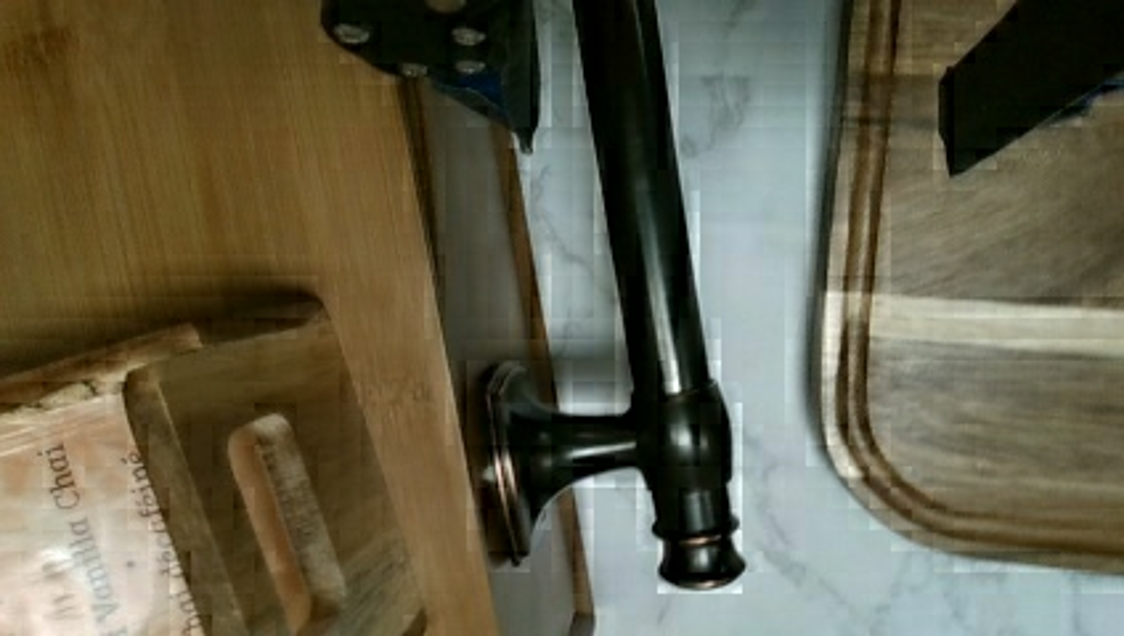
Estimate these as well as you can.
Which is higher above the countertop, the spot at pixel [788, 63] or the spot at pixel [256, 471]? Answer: The spot at pixel [256, 471]
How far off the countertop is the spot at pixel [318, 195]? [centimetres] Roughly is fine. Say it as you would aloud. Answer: Thirteen centimetres
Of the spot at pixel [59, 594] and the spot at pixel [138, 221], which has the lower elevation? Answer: The spot at pixel [138, 221]
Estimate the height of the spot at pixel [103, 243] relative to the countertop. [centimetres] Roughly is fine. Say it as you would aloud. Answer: Thirteen centimetres
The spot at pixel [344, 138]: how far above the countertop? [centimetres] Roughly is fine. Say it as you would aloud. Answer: Thirteen centimetres
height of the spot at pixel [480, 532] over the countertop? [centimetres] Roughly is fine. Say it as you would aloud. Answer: Thirteen centimetres
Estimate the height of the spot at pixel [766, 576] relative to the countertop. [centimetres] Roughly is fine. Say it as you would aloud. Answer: Zero centimetres
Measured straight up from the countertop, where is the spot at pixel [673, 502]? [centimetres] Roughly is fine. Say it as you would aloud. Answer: Eight centimetres
